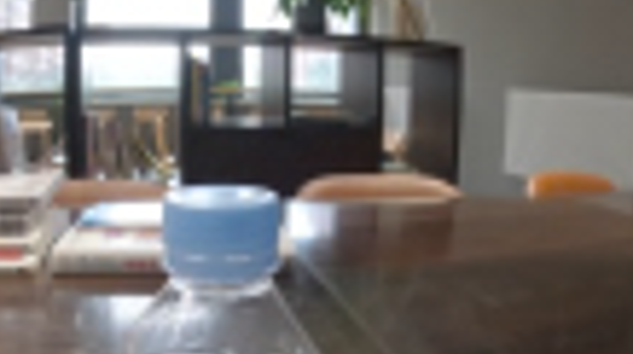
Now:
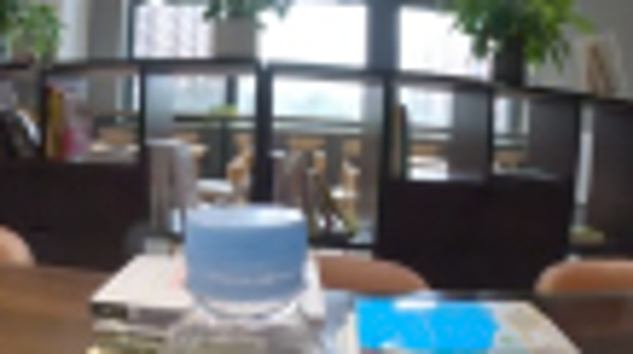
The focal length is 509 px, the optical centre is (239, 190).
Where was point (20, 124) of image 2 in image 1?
out of view
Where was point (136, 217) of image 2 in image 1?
out of view
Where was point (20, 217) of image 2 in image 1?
out of view
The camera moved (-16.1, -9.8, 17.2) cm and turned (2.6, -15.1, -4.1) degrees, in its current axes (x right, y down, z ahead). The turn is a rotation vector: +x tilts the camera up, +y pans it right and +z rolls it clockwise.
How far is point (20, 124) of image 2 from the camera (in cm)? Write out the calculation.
Same point in image 1: out of view, so can't triangulate
Depth by eye ~ 172.0 cm
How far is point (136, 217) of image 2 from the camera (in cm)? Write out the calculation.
Same point in image 1: out of view, so can't triangulate
Depth by eye ~ 164.7 cm
